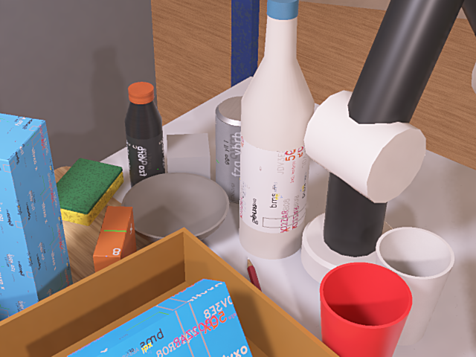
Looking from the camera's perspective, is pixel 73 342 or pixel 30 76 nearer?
pixel 73 342

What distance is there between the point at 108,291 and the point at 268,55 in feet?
0.92

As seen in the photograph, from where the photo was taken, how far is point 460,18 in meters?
3.40

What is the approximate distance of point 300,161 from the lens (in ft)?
2.52

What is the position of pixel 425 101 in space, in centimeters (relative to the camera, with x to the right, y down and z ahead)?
(71.1, -29.3, 278.6)

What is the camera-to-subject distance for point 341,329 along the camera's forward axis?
0.62m

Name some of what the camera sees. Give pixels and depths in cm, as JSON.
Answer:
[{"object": "bowl", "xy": [176, 205], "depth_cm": 91.0}, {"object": "cup", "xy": [416, 261], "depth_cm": 74.3}]

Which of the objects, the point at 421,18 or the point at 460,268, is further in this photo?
the point at 460,268

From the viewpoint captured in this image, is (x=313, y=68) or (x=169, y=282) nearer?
(x=169, y=282)

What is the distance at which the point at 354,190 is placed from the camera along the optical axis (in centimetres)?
74.2

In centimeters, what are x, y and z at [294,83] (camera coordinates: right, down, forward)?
(5.6, -9.4, 72.5)

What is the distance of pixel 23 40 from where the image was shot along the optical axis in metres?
1.11

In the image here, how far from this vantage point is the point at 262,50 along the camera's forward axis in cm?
311.6

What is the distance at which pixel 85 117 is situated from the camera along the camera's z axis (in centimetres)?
127.7

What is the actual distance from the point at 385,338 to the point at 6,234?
13.89 inches

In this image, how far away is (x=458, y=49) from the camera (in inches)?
123.71

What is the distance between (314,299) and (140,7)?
0.69m

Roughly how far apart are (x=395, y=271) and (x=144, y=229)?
320 millimetres
